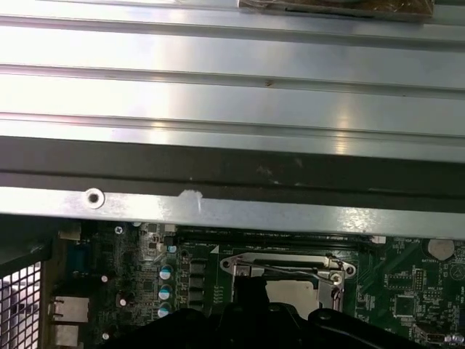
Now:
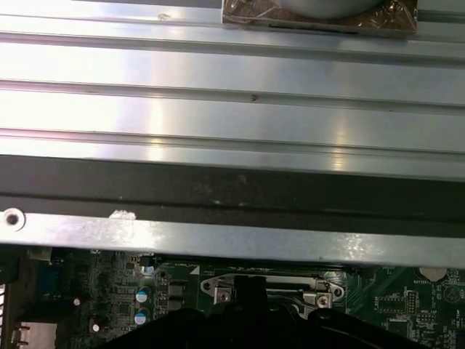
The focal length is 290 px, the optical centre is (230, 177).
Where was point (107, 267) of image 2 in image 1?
[131, 246]
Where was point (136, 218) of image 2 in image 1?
[202, 197]
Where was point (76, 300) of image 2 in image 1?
[104, 277]
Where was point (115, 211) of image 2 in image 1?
[184, 190]
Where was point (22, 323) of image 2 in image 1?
[56, 298]
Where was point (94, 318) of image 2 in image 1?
[120, 294]
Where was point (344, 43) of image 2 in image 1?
[359, 28]
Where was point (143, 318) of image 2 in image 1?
[166, 294]
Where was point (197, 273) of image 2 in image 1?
[217, 252]
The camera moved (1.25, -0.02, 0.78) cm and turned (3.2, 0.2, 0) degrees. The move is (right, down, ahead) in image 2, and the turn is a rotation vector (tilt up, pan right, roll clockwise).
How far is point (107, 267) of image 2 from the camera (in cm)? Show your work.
In image 1: (131, 246)
Lens distortion: small
With the camera's turn undone = (131, 246) rotated by (-3.2, -0.2, 0) degrees = (128, 263)
Shift in x = 128 - 107 = 21 px
Pixels from centre = 128 - 230 = -102 px
Depth = (focal length * move right - pixels from centre * move ahead) / shift = (290 * 1.25 - (-102) * 0.78) / 21 = (362.5 - (-79.56)) / 21 = 442.06 / 21 = 21.1 cm
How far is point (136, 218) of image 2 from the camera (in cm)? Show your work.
In image 1: (202, 197)
Lens distortion: small
With the camera's turn undone = (202, 197) rotated by (-3.2, -0.2, 0) degrees = (201, 213)
Shift in x = 201 - 136 = 65 px
Pixels from centre = 201 - 230 = -29 px
Depth = (focal length * move right - pixels from centre * move ahead) / shift = (290 * 1.25 - (-29) * 0.78) / 65 = (362.5 - (-22.62)) / 65 = 385.12 / 65 = 5.9 cm
